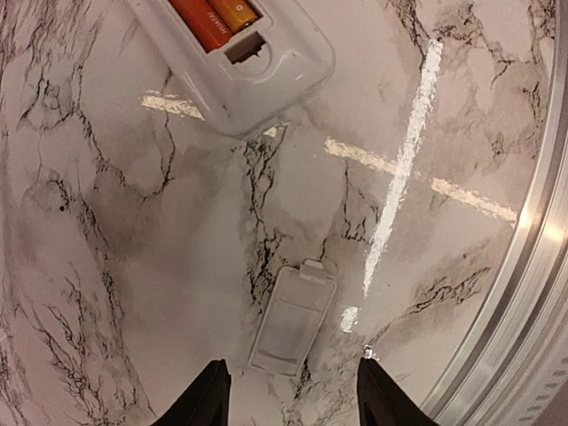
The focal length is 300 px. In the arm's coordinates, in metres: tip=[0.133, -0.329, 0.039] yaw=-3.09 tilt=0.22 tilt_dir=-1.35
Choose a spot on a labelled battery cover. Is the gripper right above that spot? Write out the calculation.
Labelled battery cover: at (300, 299)
Going straight down, the gripper lands at: (295, 328)
Error right in the image ≈ 0.002 m
Error up in the image ≈ 0.014 m
Image right, in the arm's axes = (cos(yaw), sin(yaw)) = (cos(-3.09), sin(-3.09)) = (-0.999, -0.052)
Image up, in the arm's axes = (-sin(yaw), cos(yaw)) = (0.052, -0.999)
Move = error right * image right + error up * image up = 0.002 * (-0.999, -0.052) + 0.014 * (0.052, -0.999) = (-0.001, -0.014) m
New position = tip + move = (0.133, -0.329) + (-0.001, -0.014) = (0.132, -0.343) m
Length of the move = sqrt((-0.001)^2 + (-0.014)^2) = 0.014 m
Lined up (within 0.02 m)? 0.014 < 0.02, so yes
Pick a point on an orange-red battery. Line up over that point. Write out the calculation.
Orange-red battery: at (198, 13)
Going straight down, the gripper lands at: (295, 328)
Error right in the image ≈ -0.029 m
Error up in the image ≈ 0.122 m
Image right, in the arm's axes = (cos(yaw), sin(yaw)) = (cos(-3.09), sin(-3.09)) = (-0.999, -0.052)
Image up, in the arm's axes = (-sin(yaw), cos(yaw)) = (0.052, -0.999)
Move = error right * image right + error up * image up = -0.029 * (-0.999, -0.052) + 0.122 * (0.052, -0.999) = (0.035, -0.120) m
New position = tip + move = (0.133, -0.329) + (0.035, -0.120) = (0.168, -0.449) m
Length of the move = sqrt(0.035^2 + (-0.120)^2) = 0.125 m
Lined up before the move (within 0.02 m)? 0.125 >= 0.02, so no
